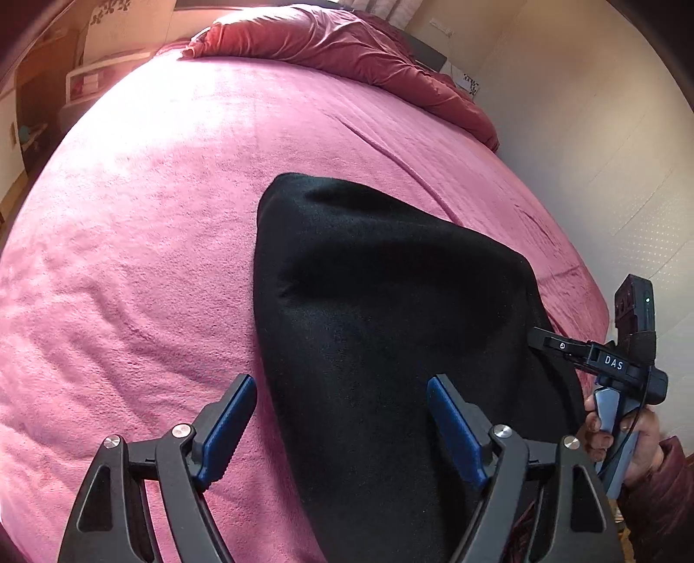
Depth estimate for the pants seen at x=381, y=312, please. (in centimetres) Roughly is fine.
~14 cm

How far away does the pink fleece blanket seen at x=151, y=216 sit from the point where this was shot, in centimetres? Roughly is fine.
~14 cm

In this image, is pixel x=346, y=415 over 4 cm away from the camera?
yes

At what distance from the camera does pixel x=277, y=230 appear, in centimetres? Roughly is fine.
~15 cm

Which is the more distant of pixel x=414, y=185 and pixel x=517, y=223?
pixel x=517, y=223

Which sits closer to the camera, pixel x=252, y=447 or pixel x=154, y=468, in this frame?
pixel x=154, y=468

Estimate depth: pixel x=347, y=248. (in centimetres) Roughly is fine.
~14 cm

